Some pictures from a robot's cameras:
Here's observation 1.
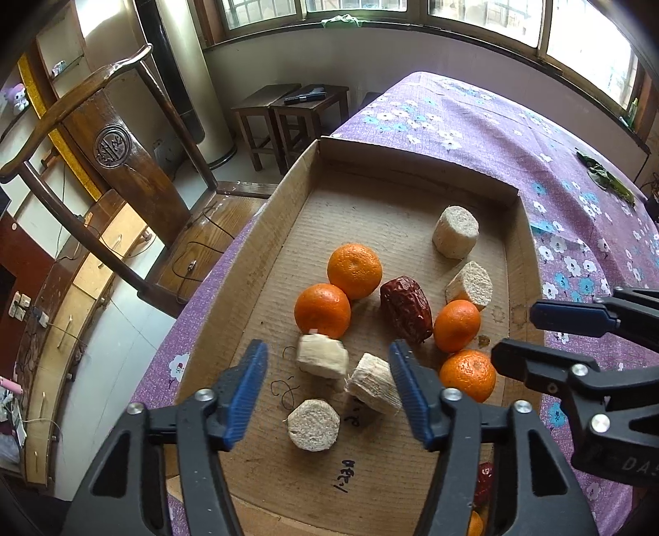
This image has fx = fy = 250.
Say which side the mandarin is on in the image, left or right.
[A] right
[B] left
A
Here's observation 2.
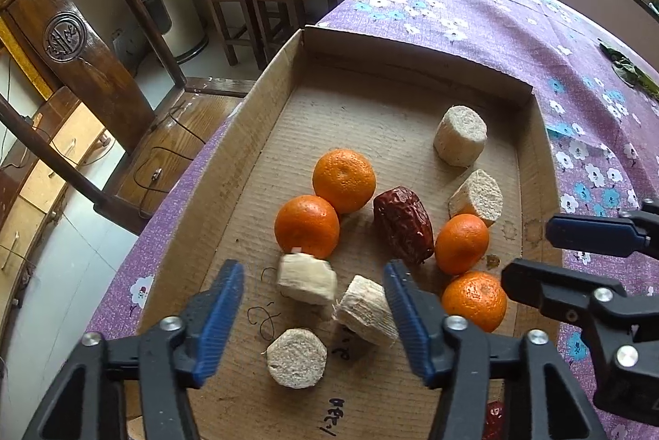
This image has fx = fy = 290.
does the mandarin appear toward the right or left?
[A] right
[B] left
A
